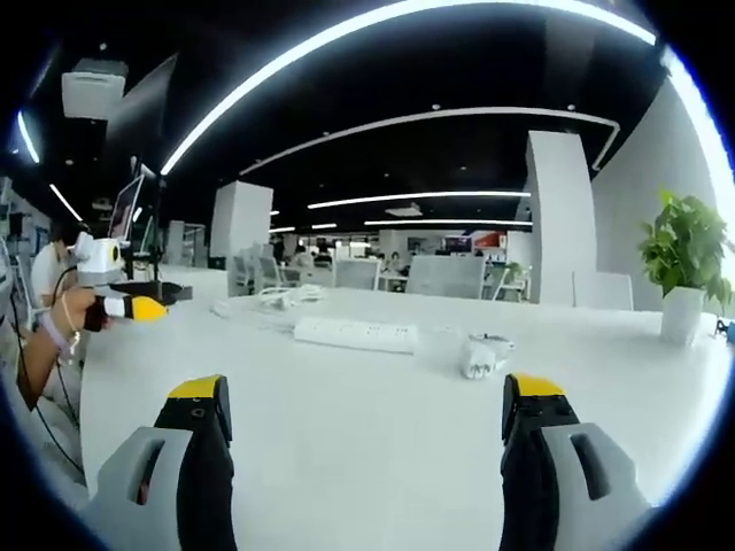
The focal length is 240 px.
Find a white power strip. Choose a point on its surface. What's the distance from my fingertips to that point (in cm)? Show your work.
Where the fingertips would meet: at (385, 372), depth ≈ 12.8 cm
White power strip: at (348, 333), depth ≈ 37.1 cm
Ahead = object depth − fingertip depth = 37.1 − 12.8 = 24.3 cm
Right of the fingertips ≈ -3.8 cm
Down from the fingertips ≈ 3.8 cm
Distance = √(ahead² + right² + down²) = √(24.3² + (-3.8)² + 3.8²) = 24.9 cm
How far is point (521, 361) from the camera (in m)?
0.30
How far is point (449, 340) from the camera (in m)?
0.42
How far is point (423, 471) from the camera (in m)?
0.12
